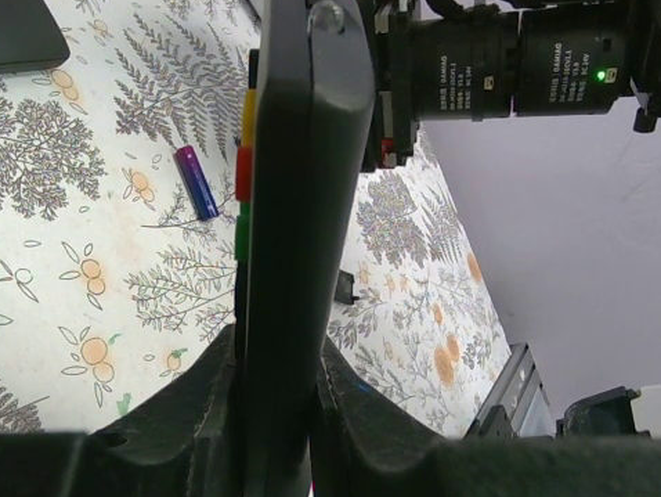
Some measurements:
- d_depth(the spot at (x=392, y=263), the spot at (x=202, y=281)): 21 centimeters
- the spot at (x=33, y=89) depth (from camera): 24 centimeters
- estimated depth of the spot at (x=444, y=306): 57 centimeters
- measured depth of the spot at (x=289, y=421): 9 centimeters
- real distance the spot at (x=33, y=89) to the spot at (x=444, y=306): 44 centimeters
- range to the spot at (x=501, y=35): 29 centimeters
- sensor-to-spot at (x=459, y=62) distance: 30 centimeters
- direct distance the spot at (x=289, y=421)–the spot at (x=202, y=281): 21 centimeters
